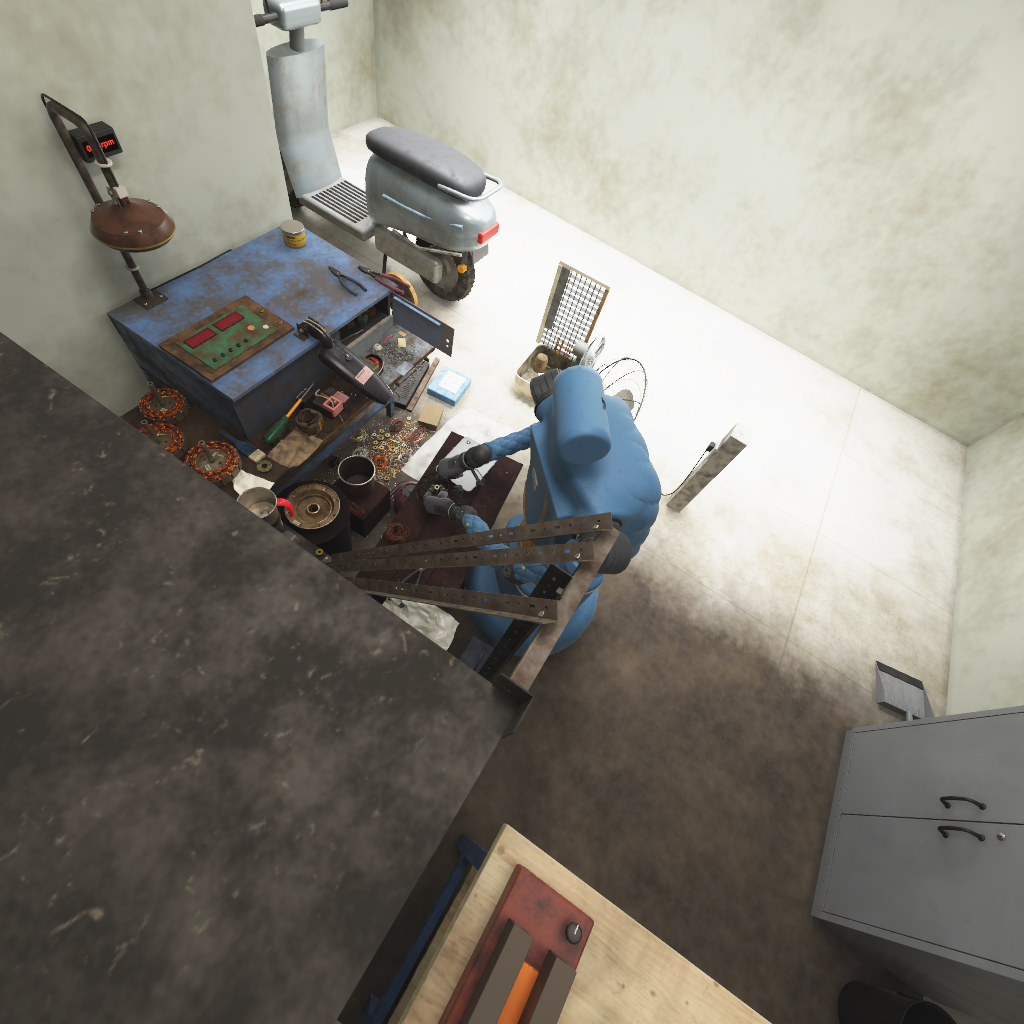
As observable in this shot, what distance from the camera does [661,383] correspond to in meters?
3.04

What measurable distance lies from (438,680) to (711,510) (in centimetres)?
237.6

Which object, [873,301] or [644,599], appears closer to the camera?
[644,599]

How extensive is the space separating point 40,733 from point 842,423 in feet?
12.71

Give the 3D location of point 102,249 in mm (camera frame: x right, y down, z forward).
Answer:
(-1222, -784, 1450)

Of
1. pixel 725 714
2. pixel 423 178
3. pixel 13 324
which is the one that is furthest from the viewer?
pixel 423 178

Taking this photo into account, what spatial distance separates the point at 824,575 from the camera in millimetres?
2557

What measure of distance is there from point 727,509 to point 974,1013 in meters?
1.97

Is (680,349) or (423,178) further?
(680,349)

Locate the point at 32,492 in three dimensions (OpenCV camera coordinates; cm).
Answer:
(-56.7, -2.3, 57.4)

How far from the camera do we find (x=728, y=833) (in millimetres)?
1862

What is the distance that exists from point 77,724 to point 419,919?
155.3 centimetres

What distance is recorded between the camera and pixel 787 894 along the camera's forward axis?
1800mm

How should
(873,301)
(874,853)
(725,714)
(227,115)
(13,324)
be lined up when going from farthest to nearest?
(873,301) > (725,714) > (874,853) > (227,115) > (13,324)

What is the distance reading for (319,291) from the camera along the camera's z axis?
178.0cm

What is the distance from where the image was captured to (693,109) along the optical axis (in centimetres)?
286.6

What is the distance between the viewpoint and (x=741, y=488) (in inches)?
108.01

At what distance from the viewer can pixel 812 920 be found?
5.822ft

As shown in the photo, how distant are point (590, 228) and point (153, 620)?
3993 millimetres

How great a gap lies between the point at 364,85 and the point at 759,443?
3937 millimetres

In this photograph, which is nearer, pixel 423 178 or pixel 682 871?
pixel 682 871

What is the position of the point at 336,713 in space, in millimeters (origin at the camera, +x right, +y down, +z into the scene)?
(-189, 217, 523)

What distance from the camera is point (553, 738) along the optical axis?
1.91m
